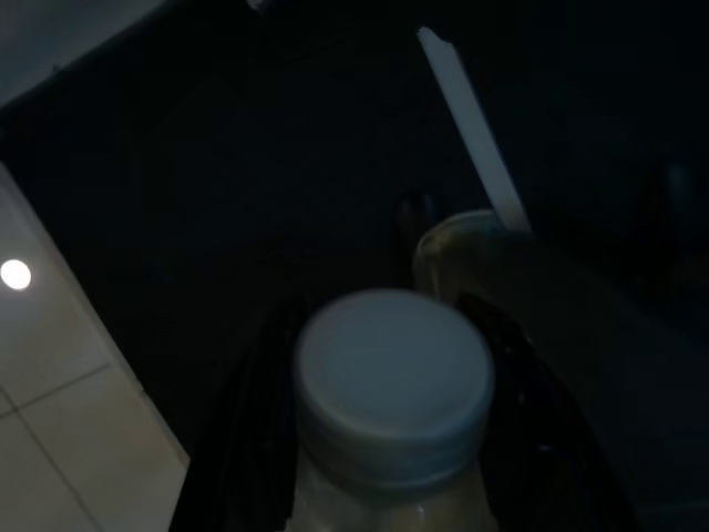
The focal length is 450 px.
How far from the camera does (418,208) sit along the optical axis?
2.048 ft

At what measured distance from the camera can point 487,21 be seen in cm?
56.2

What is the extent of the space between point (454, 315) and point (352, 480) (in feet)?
0.11

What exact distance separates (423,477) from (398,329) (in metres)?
0.02

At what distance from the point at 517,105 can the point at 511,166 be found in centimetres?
7.8

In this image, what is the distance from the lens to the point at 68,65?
610mm

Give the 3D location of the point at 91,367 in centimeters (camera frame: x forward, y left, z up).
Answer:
(75.9, 45.0, -17.9)

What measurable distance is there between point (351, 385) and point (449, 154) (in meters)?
0.57

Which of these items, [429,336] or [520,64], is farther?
[520,64]

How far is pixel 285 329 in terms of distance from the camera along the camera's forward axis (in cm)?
8.0

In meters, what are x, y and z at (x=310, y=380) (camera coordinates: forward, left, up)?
(0.073, 0.007, -0.019)

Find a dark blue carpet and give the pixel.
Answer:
[222, 166]

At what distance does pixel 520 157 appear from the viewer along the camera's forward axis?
596 millimetres

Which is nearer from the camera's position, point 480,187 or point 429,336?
point 429,336

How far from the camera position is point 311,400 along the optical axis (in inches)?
2.75

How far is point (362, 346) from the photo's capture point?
0.255ft

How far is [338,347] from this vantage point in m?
0.08

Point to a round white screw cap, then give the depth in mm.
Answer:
(393, 371), 73 mm

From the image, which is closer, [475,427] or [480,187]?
[475,427]
